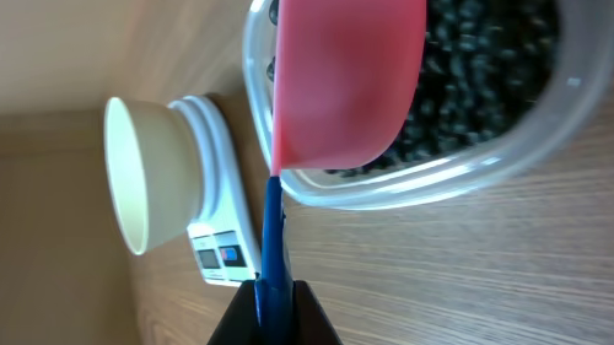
In the plane normal to the approach direction, the tool must move to align with the blue handle by 0.0 centimetres left and 1.6 centimetres up.
The distance from the fingertips to the white scale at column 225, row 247 is 34.3 centimetres.
From the look of it, the blue handle is 7.8 centimetres from the camera.
